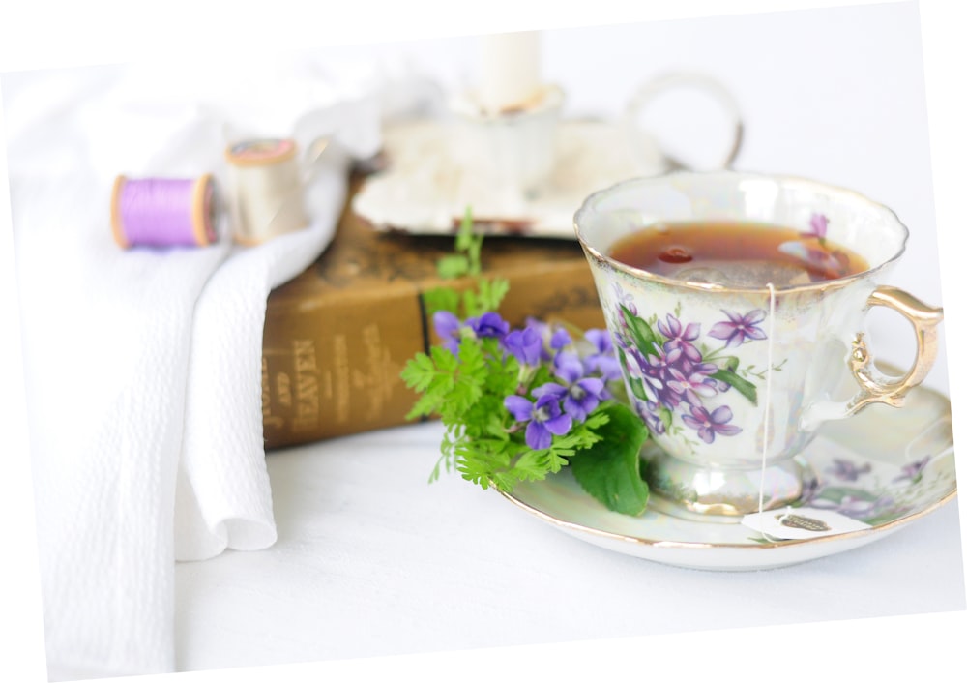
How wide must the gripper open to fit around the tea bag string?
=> Around 0.001 metres
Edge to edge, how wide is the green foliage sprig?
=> Around 0.061 metres
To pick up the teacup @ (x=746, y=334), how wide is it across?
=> Around 0.093 metres
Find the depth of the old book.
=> Around 0.477 metres
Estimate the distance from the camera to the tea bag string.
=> Around 0.402 metres
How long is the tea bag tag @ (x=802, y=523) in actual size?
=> Around 0.034 metres
